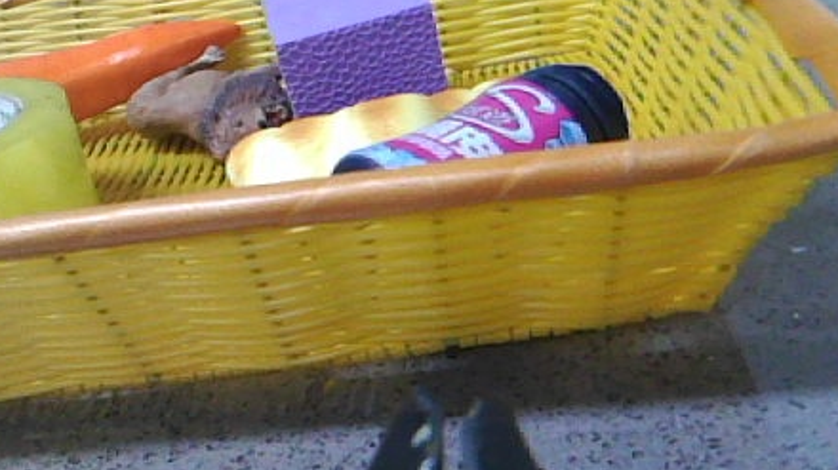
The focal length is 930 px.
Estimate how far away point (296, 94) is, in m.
0.339
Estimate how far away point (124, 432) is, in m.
0.251
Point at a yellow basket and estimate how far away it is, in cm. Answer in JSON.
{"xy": [193, 276], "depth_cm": 21.1}
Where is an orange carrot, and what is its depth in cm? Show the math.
Position in the image: (103, 71)
Opposite edges: (92, 42), (108, 106)
Span in pixels = √((108 − 92)² + (106 − 42)²) = 66 px
True span ≈ 3.0 cm
Distance from the camera = focal length × true span ÷ span in pixels = 930 × 3.0 ÷ 66 = 42.3 cm
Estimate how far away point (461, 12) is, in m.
0.433
